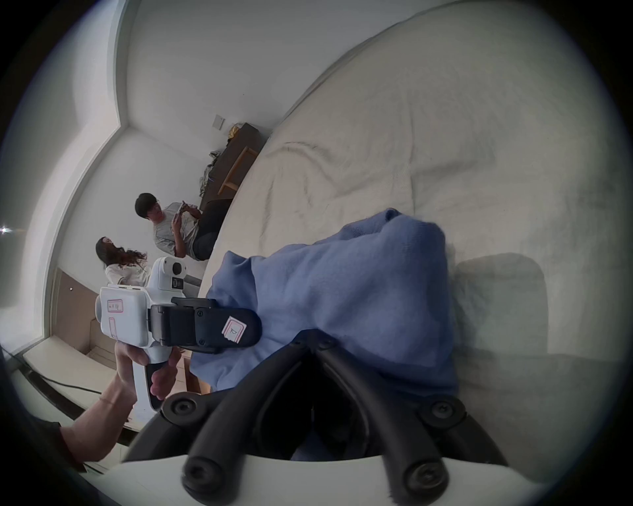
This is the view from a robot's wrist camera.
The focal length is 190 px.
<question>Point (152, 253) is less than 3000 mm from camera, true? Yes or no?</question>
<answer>Yes.</answer>
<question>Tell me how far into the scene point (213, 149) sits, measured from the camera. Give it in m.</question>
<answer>It's about 1.676 m away.</answer>
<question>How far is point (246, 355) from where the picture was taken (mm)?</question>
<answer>I'd say 140 mm.</answer>
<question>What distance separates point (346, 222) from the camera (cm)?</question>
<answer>13.9 cm from the camera.</answer>
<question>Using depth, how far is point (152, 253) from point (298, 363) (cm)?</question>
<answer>roughly 229.8 cm</answer>
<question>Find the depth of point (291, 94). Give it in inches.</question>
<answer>I'd estimate 40.7 in.</answer>
